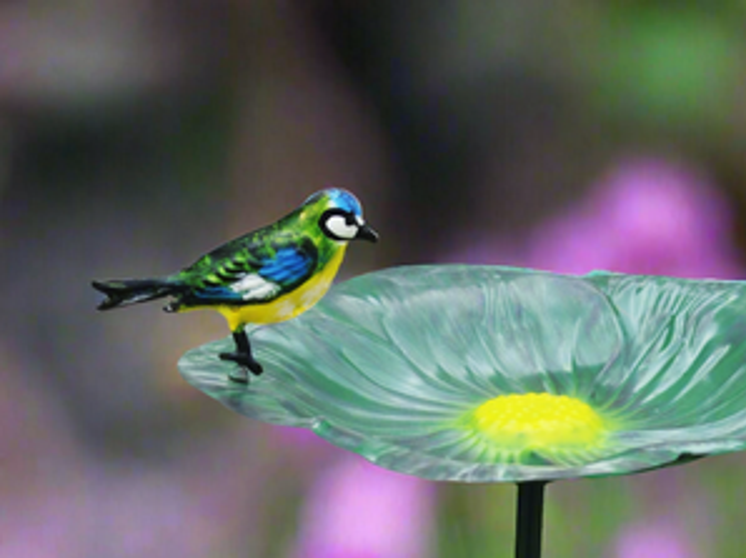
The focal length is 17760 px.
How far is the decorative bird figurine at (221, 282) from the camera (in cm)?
659.2
